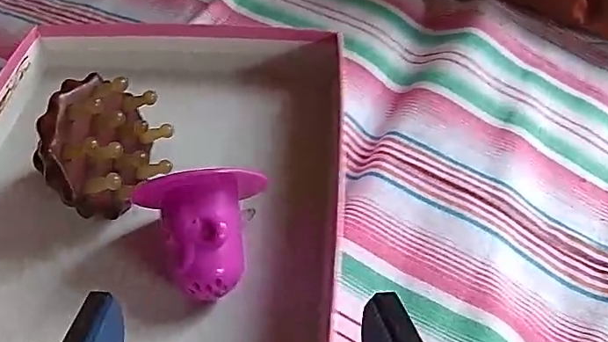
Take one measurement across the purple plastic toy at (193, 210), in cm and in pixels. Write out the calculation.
True size ≈ 4.5 cm
Opposite edges: (175, 282), (204, 168)
Size in pixels = sqrt((204 - 175)^2 + (282 - 168)^2) = 118 px
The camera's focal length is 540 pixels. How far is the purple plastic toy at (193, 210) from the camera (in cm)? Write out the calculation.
Distance = focal length * true size / size in pixels = 540 * 4.5 / 118 = 20.6 cm
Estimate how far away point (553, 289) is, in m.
0.21
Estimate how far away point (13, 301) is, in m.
0.22
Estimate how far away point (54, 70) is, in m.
0.32
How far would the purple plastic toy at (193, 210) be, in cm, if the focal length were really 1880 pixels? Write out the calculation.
Distance = focal length * true size / size in pixels = 1880 * 4.5 / 118 = 71.7 cm
